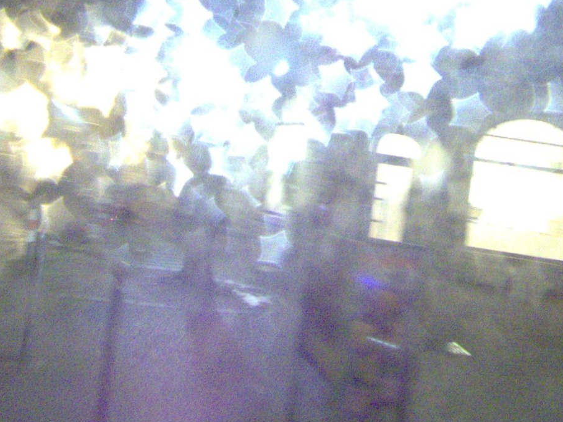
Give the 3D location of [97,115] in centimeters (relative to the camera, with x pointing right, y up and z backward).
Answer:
(-772, 388, -2532)

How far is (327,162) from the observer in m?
12.6

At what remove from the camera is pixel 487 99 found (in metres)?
12.4

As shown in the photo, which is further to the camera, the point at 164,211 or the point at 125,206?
the point at 164,211

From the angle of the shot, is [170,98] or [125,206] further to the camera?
[170,98]

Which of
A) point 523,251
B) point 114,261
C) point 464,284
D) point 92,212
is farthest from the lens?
point 523,251

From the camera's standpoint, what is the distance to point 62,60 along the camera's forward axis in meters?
26.5

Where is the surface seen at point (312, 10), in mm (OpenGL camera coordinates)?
(149, 930, -2887)

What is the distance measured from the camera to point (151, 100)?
21906 mm

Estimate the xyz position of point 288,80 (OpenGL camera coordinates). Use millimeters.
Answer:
(171, 2932, -14084)

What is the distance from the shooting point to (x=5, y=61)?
95.6 feet

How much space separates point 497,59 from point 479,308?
532cm

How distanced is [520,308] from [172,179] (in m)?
11.2

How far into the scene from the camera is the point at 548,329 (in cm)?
860

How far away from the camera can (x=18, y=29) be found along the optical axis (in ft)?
94.2

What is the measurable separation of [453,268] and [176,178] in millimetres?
10276

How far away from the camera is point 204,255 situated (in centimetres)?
737

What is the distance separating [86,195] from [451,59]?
25.0 feet

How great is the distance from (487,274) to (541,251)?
3.29 m

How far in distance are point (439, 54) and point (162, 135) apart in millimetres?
12356

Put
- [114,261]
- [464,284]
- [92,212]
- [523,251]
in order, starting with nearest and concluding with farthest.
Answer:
1. [114,261]
2. [92,212]
3. [464,284]
4. [523,251]

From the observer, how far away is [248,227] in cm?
1521

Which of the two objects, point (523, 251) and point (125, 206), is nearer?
point (125, 206)
